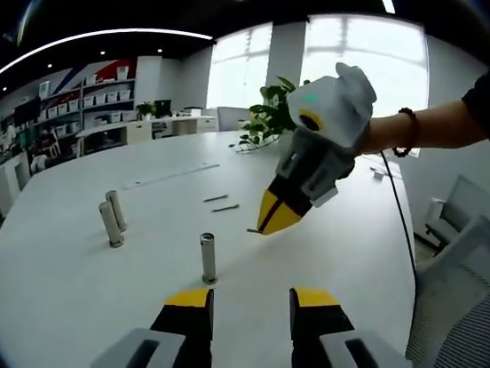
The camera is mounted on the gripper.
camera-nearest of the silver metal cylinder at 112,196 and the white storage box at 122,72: The silver metal cylinder
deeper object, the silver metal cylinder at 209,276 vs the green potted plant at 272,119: The green potted plant
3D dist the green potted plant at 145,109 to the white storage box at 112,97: 87.7 inches
